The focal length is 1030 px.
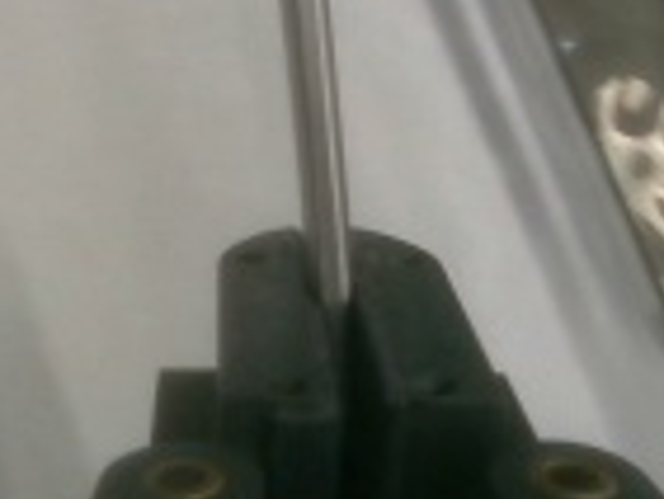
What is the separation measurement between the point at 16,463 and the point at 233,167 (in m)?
0.06

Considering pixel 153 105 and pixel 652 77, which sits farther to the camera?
pixel 652 77

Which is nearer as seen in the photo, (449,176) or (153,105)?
(153,105)

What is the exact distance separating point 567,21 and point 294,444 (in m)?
0.15

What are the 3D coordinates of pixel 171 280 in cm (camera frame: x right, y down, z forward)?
(-2.4, 0.5, 15.2)

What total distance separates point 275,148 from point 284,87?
0.040 feet

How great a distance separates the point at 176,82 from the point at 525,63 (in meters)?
0.08

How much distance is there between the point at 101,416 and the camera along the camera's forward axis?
140mm

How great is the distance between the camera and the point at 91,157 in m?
0.15

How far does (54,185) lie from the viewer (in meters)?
0.15

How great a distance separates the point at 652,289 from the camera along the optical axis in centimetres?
20.7

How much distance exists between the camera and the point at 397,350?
0.08 m

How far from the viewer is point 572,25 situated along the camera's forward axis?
20.4cm

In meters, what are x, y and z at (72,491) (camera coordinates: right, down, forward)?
(-0.035, 0.033, 0.135)

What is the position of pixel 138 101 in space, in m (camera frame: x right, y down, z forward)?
(-0.031, -0.023, 0.159)

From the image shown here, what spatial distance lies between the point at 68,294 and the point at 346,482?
7.2 centimetres

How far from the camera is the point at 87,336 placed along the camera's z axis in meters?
0.14

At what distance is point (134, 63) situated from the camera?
6.31 inches

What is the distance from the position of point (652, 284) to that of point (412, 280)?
126 mm

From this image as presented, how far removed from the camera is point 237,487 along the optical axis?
68 millimetres
